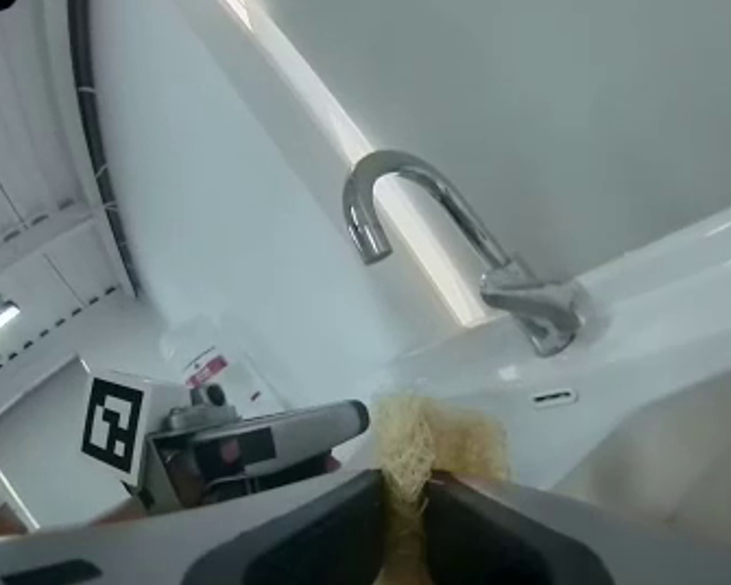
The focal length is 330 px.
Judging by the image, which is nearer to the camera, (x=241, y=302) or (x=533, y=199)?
(x=533, y=199)

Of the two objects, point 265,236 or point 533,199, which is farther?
point 265,236

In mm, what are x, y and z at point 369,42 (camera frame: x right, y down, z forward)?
(-4, -441, 509)

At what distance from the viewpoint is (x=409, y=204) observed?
62.7 centimetres

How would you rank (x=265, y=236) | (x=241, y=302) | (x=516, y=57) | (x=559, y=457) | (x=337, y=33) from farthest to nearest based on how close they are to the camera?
(x=241, y=302), (x=265, y=236), (x=337, y=33), (x=516, y=57), (x=559, y=457)

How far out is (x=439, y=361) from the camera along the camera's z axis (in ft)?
1.599

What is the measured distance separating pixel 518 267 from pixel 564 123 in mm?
246

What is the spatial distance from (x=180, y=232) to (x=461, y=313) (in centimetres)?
110.2

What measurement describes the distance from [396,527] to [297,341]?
0.819m

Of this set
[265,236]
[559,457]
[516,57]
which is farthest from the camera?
[265,236]

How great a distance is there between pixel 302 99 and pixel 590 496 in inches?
30.54

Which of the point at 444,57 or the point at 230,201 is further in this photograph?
the point at 230,201

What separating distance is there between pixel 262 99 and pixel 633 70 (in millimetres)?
607

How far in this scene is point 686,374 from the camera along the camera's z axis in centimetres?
17.5

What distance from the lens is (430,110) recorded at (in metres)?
0.501

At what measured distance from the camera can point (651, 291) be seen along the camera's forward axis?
0.247 metres

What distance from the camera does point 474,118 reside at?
0.457m

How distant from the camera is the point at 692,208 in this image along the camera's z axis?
295 mm

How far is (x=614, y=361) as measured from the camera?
0.741 ft

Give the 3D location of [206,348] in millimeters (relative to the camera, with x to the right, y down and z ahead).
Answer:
(-643, 219, 1280)

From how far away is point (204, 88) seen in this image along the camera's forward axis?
0.643 m

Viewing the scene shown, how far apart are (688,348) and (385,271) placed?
0.453 metres

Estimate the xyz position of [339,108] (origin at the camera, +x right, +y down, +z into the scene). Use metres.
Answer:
(-0.060, -0.371, 0.624)
